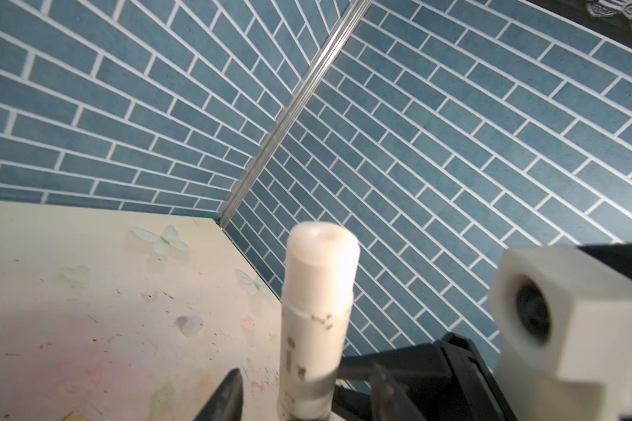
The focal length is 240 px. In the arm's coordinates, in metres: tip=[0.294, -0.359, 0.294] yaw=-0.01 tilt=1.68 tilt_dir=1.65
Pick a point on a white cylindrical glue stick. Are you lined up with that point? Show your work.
White cylindrical glue stick: pixel (322, 255)
Where the gripper would land if lowered vertically: (302, 378)
Gap right in the image ≈ -0.028 m (as if seen from straight overhead; perspective puts the point's pixel right of the landing spot)
Gap up in the image ≈ -0.009 m (as if seen from straight overhead; perspective puts the point's pixel above the landing spot)
Image right, in the arm's axes = (cos(yaw), sin(yaw)) = (cos(-0.01), sin(-0.01)) = (1.000, -0.010)
Image up, in the arm's axes = (-sin(yaw), cos(yaw)) = (0.010, 1.000)
Move = gap right · image right + gap up · image up = -0.028 · (1.000, -0.010) + (-0.009) · (0.010, 1.000) = (-0.028, -0.009) m
Goal = tip + move = (0.294, -0.359) + (-0.028, -0.009) = (0.266, -0.368) m
Length of the move = √((-0.028)² + (-0.009)²) = 0.029 m
Lined up (within 0.02 m)? 0.029 ≥ 0.02, so no
